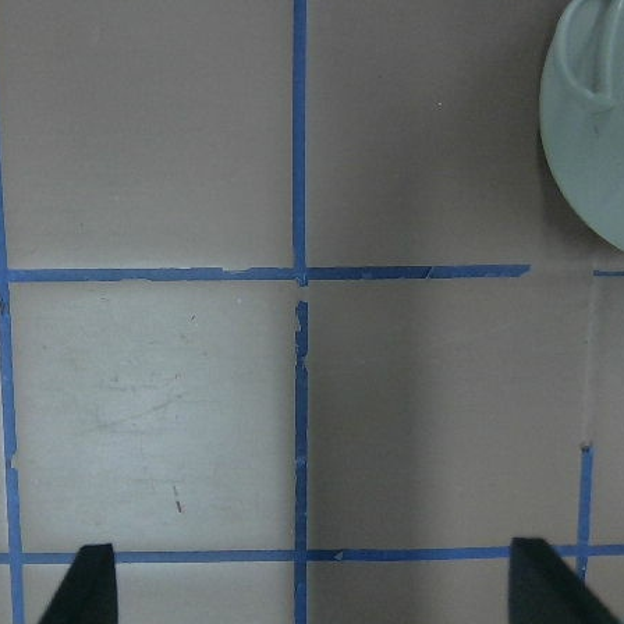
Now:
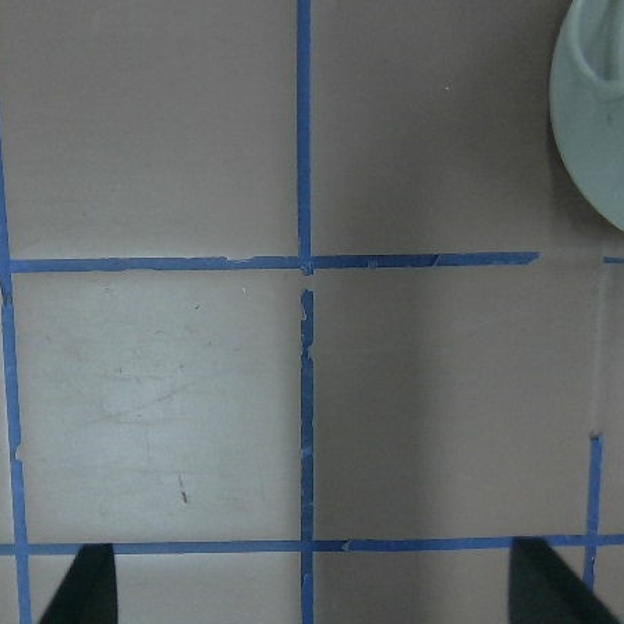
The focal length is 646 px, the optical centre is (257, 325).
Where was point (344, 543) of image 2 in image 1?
[338, 553]
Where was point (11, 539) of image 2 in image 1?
[6, 548]
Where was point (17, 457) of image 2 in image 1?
[12, 466]
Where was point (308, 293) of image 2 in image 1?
[303, 304]
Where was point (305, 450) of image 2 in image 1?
[299, 460]
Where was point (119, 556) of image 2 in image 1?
[117, 560]
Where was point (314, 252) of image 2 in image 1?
[308, 264]
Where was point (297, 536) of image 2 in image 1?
[291, 546]
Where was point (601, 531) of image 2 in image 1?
[591, 541]
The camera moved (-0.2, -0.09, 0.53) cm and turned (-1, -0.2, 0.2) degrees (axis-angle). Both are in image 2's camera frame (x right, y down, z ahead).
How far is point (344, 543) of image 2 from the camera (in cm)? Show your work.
Same point in image 1: (338, 553)
Lens distortion: small
Without the rotation = (338, 553) rotated by (1, 0.2, -0.2) degrees = (341, 540)
Parallax in x = 341 − 344 = -3 px, too small to triangulate
Estimated depth ≈ 55.2 cm
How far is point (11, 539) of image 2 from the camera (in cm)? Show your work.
Same point in image 1: (6, 548)
Lens distortion: small
Without the rotation = (6, 548) rotated by (1, 0.2, -0.2) degrees = (11, 536)
Parallax in y = 536 − 539 = -3 px, too small to triangulate
Estimated depth ≈ 55.1 cm
